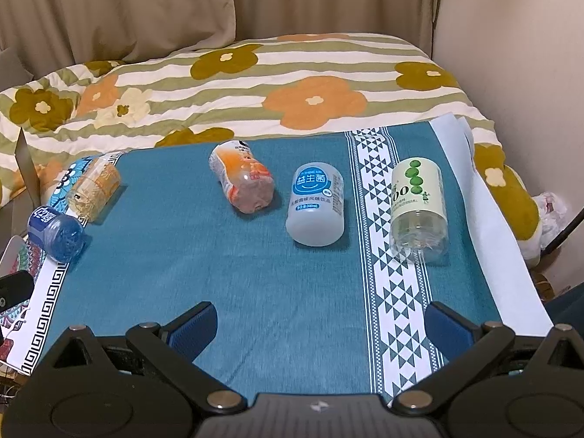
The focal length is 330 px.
How wide is the orange cup at (243, 182) where the fingers would close on it in cm? about 5 cm
Please work out how wide the blue label at (310, 180) is. [cm] about 4 cm
What is the Euclidean distance between the blue cup at (54, 230) and the blue label at (310, 180) in cm? about 34 cm
What is the direct line distance between the yellow-orange cup at (93, 187) and the orange cup at (243, 182) in cm? about 23 cm
Range to the blue label at (310, 180) in cm? about 34 cm
